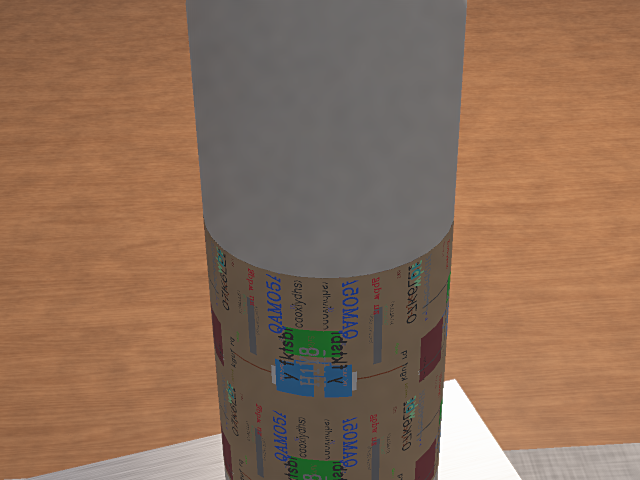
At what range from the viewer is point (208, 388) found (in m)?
1.808

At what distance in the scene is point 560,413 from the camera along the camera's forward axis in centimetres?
174.6

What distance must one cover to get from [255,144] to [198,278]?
1754mm

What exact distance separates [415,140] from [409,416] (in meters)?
0.113

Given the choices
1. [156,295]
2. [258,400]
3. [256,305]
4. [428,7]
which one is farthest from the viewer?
[156,295]

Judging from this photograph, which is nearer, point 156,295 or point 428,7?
point 428,7

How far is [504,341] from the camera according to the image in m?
1.900

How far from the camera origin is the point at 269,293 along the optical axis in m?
0.362

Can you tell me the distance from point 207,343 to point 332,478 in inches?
59.93

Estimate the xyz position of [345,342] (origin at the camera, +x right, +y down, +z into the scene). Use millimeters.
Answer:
(8, 34, 367)

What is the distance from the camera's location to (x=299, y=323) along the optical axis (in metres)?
0.364

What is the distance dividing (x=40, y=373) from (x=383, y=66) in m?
1.627

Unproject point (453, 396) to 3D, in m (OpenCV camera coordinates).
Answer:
(0.065, 0.076, 0.538)

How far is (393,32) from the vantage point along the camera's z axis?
0.314 meters

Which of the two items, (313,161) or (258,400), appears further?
(258,400)

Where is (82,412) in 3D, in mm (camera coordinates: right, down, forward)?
(-378, 275, 1763)

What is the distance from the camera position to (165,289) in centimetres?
204.3

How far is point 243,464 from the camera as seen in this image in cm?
41.8

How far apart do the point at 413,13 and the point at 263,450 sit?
0.566 ft

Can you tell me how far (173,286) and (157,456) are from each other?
5.111 ft

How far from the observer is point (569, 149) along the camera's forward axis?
97.41 inches

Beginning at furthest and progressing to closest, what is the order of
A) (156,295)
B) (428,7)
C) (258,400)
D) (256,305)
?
(156,295) > (258,400) > (256,305) > (428,7)

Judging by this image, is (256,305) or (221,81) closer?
(221,81)
